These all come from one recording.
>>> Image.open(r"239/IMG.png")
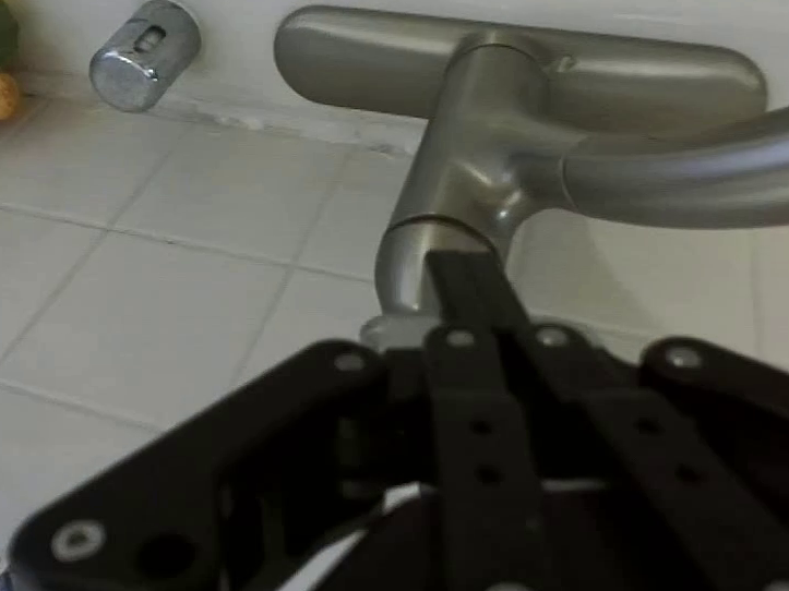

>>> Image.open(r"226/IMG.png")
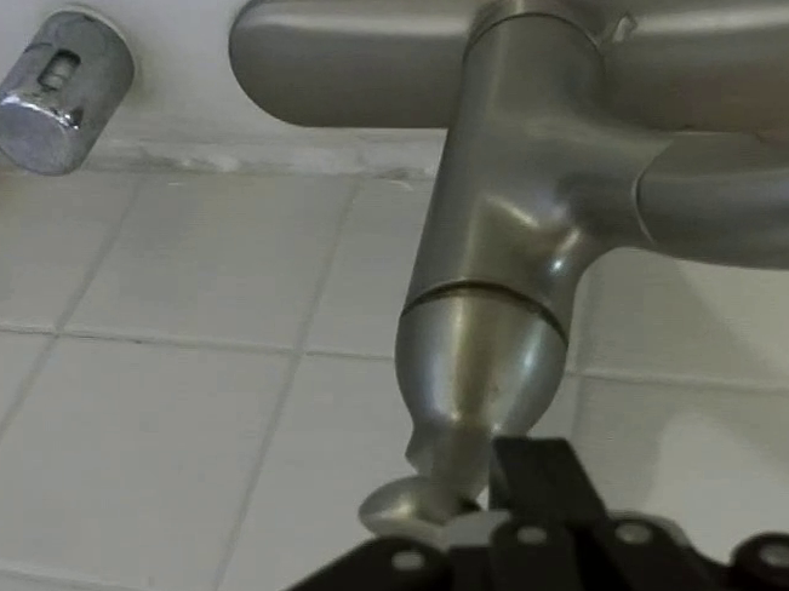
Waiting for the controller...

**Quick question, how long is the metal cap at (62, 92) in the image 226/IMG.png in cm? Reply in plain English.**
7.5 centimetres or so.

